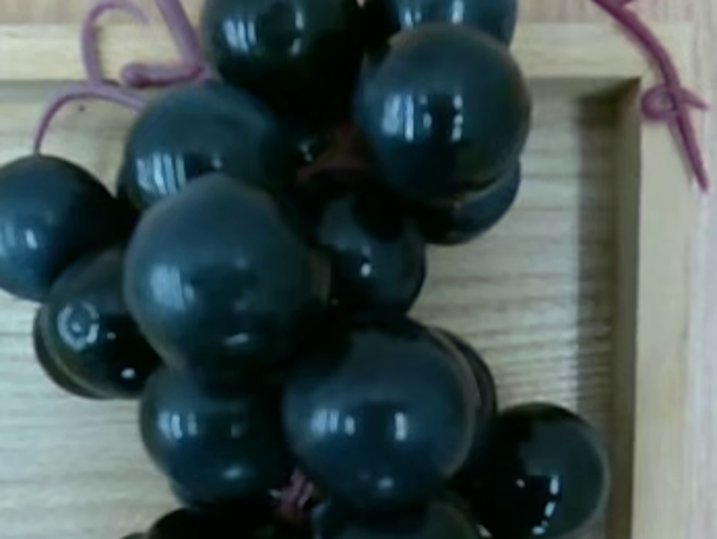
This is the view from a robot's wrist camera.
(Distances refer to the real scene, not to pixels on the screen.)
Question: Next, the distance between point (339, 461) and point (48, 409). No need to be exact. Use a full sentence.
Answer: Point (339, 461) and point (48, 409) are 81 millimeters apart.

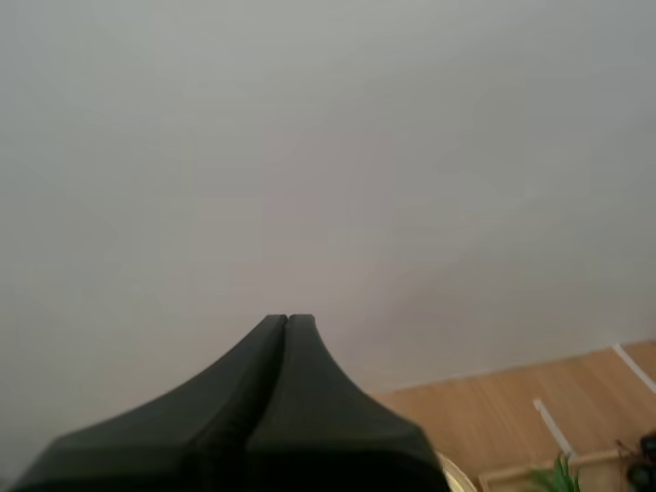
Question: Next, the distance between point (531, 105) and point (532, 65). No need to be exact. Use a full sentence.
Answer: Point (531, 105) and point (532, 65) are 37 millimeters apart.

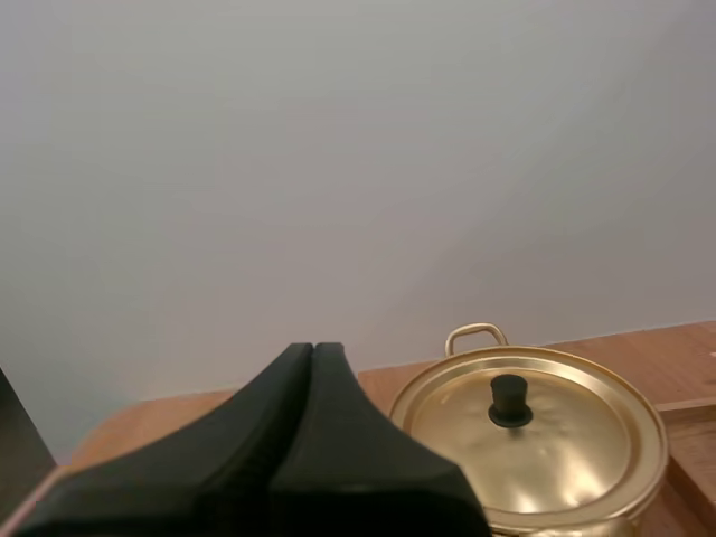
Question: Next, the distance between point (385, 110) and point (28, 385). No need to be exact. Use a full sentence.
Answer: Point (385, 110) and point (28, 385) are 550 millimeters apart.

